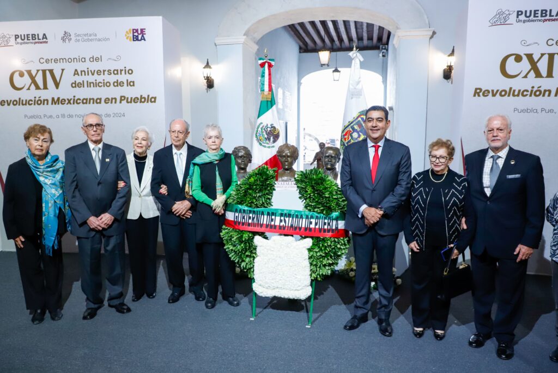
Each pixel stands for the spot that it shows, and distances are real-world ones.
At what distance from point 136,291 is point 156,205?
783 millimetres

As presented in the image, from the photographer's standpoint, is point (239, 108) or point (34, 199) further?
point (239, 108)

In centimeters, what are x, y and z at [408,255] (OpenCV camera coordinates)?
(142, 75, 444)

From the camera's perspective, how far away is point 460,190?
8.78ft

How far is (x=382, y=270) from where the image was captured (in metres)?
2.97

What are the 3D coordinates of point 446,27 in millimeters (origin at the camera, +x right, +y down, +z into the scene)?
(2032, -1930, 4926)

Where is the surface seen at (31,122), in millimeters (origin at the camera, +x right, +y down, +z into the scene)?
(-2856, -741, 4684)

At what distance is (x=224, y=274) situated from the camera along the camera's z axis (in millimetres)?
3486

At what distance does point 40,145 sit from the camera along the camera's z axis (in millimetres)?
3039

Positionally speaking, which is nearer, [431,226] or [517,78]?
[431,226]

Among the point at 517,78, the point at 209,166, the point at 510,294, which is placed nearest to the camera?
the point at 510,294

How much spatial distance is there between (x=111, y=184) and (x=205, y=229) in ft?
2.72

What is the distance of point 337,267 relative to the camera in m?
4.21

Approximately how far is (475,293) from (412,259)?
0.48 meters

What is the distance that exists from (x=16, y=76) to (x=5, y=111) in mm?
416

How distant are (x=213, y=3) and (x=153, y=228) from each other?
3.46 metres

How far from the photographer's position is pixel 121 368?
257cm

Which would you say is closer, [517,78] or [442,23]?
[517,78]

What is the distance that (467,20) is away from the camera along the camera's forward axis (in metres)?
4.05

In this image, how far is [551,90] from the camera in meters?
3.98

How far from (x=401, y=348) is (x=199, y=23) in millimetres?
4769

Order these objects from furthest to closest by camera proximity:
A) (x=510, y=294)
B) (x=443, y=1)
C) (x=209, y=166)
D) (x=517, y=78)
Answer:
(x=443, y=1) → (x=517, y=78) → (x=209, y=166) → (x=510, y=294)

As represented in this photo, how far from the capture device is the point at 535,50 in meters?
3.96
